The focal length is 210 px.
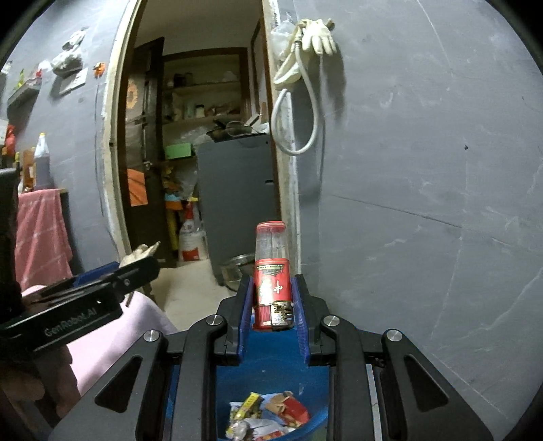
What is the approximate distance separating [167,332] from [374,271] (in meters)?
0.54

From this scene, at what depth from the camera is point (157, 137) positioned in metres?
1.37

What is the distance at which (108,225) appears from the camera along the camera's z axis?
25.35 inches

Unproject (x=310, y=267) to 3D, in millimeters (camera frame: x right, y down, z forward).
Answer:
(178, 184, 895)

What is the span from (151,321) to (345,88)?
75.2 cm

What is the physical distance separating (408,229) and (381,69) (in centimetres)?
39.5

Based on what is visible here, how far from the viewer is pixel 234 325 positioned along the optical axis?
0.252 ft

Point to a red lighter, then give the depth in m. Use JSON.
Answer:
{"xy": [273, 285], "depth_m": 0.119}

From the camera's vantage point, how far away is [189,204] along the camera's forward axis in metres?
1.62

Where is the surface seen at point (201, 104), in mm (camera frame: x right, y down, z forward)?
(-680, -1208, 1743)

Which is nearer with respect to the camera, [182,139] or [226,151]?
[226,151]

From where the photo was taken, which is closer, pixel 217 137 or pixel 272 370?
pixel 272 370

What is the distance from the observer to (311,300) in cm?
9.3

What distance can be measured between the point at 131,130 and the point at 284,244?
171.5cm

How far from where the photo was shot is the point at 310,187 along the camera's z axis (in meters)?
0.81

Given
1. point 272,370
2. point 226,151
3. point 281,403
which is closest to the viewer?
point 281,403

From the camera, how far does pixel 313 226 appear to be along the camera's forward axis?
0.85 m

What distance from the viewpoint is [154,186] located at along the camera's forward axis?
1.36 metres
